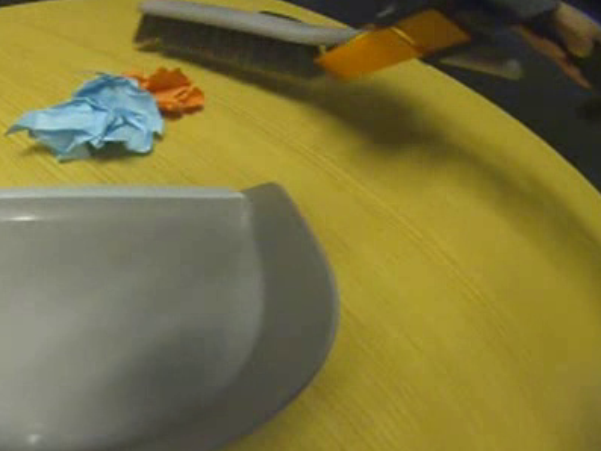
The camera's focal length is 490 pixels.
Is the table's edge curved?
Yes, the table's edge is curved.
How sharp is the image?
Rather soft and blurry.
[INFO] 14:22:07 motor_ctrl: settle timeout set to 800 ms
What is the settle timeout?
The settle timeout is 800 ms.
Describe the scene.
A grey dustpan lies on a curved yellow table with a visible wood grain, near two crumpled pieces of paper, one light blue and one orange. Behind them, a brush with dark bristles is held by something orange at the end of its handle. The background past the table edge is dark.
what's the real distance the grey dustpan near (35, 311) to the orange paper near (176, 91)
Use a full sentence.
The grey dustpan near (35, 311) and the orange paper near (176, 91) are 22.6 centimetres apart.
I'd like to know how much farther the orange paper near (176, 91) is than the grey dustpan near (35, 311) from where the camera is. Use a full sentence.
Measured from the camera, the orange paper near (176, 91) sits behind the grey dustpan near (35, 311) by 17.4 centimetres.
